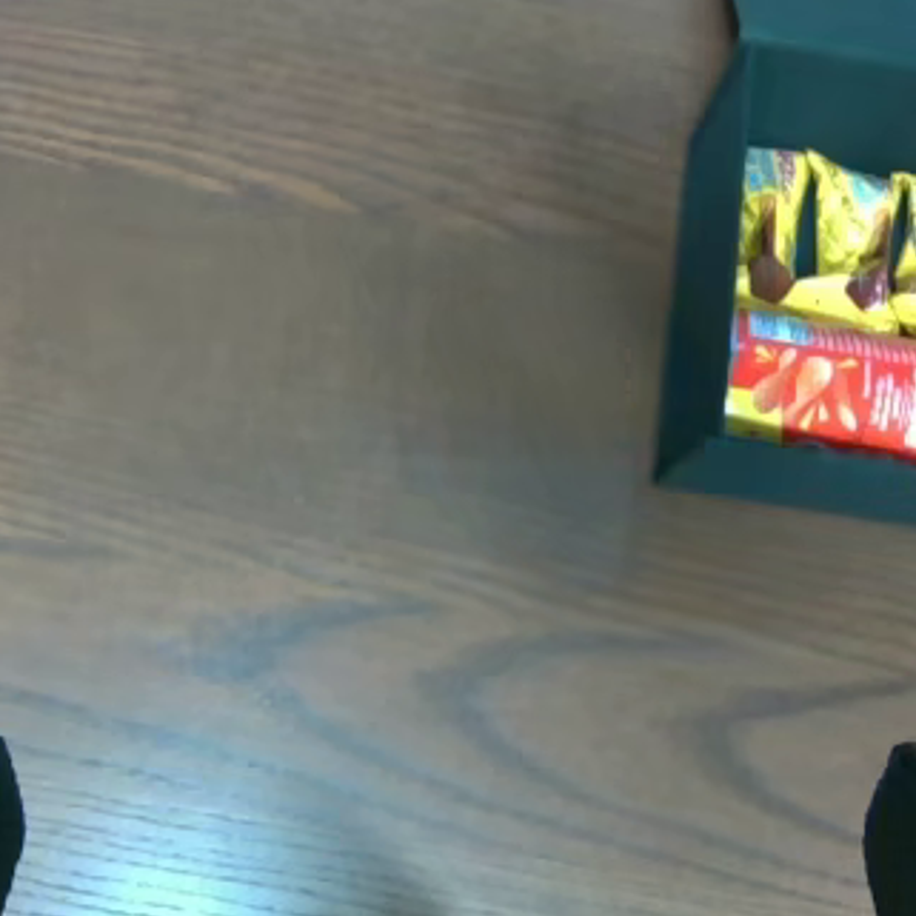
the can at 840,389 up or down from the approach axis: down
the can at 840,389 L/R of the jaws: right
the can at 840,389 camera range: 14.2 inches
